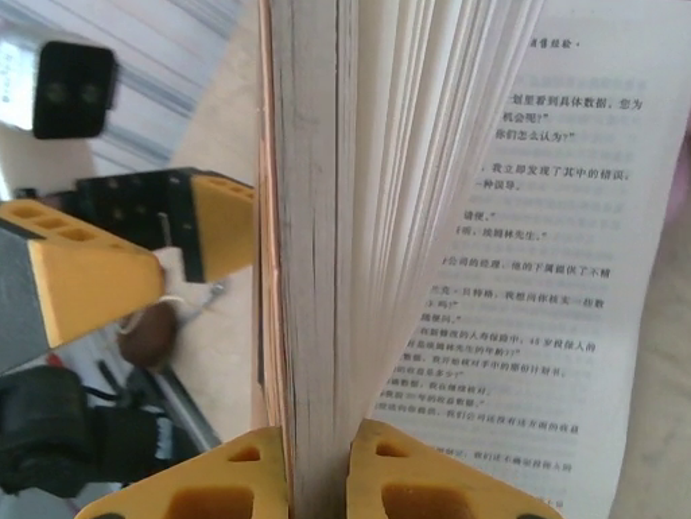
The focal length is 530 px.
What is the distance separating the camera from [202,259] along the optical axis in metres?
0.263

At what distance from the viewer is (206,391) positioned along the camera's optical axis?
1.531ft

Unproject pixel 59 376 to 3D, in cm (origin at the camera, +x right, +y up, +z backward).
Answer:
(-23.4, -9.6, -41.9)

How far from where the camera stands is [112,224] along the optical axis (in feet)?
0.766

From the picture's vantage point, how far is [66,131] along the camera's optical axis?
8.16 inches

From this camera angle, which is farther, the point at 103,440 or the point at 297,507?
the point at 103,440

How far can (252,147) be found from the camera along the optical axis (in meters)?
0.537

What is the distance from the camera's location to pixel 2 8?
53.8 centimetres

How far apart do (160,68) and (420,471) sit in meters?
0.685

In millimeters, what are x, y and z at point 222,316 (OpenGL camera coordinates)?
(-113, -52, -482)

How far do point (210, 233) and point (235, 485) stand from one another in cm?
20.0

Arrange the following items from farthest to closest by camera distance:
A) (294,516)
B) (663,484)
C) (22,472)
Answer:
(22,472) > (663,484) > (294,516)

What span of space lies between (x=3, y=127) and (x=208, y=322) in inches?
12.60

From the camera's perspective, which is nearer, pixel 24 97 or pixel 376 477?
pixel 376 477

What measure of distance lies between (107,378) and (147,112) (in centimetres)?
33.4

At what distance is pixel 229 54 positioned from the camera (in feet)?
2.109

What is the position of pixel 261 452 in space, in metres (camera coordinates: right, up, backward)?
(-0.013, -0.030, -0.080)

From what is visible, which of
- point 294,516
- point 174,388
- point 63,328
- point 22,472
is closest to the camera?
point 294,516

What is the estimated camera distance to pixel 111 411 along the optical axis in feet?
1.440

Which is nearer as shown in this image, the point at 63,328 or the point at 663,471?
the point at 63,328

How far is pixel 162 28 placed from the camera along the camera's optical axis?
639 millimetres

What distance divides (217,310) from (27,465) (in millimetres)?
195

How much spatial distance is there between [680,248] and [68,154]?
0.273 metres
